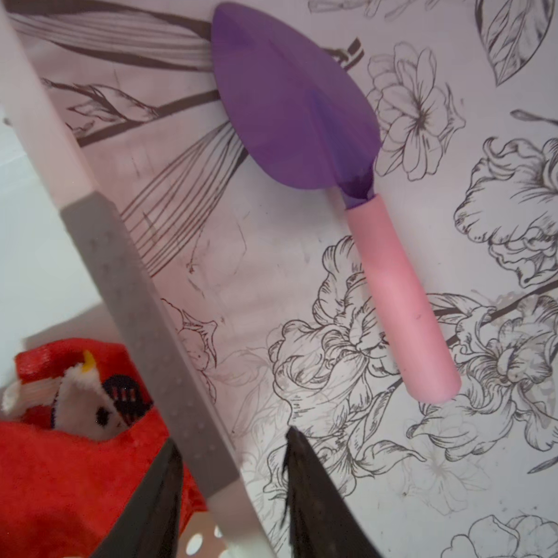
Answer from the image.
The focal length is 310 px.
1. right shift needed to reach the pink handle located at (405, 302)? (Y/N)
Y
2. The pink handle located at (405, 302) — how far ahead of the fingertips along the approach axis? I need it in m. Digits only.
0.06
